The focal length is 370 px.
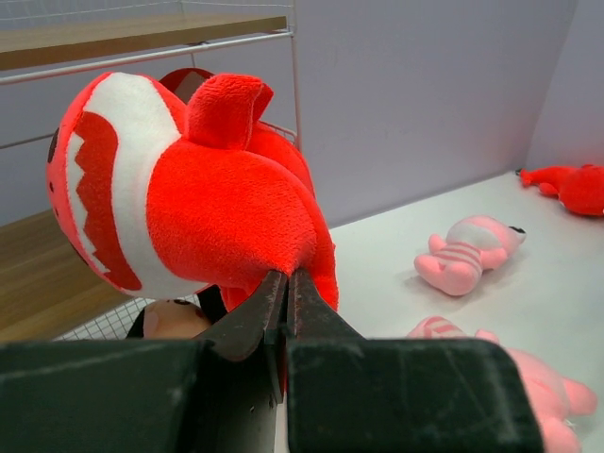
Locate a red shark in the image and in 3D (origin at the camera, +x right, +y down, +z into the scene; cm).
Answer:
(217,189), at (-3.5, -1.7, 15.0)

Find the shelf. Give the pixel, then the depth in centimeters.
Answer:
(142,32), 23.2 centimeters

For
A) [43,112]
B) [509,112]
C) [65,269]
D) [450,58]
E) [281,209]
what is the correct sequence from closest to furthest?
[281,209], [65,269], [43,112], [450,58], [509,112]

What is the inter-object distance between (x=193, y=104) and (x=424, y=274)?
50.8 cm

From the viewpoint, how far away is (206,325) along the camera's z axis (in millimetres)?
452

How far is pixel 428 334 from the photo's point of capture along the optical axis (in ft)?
1.452

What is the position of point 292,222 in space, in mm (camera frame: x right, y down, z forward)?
(-5, -4, 142)

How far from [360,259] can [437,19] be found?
435 millimetres

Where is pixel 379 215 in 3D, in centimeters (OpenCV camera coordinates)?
(16.0, -3.4, 78.9)

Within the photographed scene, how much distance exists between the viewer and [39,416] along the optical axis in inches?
1.18

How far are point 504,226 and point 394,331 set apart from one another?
0.256m

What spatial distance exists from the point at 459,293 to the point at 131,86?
0.530 meters

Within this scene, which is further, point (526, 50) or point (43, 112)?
point (526, 50)

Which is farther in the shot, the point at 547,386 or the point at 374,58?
the point at 374,58

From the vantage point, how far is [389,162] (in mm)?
750

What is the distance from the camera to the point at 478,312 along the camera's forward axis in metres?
0.557

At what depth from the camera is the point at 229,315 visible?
0.303 ft

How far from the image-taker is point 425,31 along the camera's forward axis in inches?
24.74

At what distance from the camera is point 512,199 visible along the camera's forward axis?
812 mm
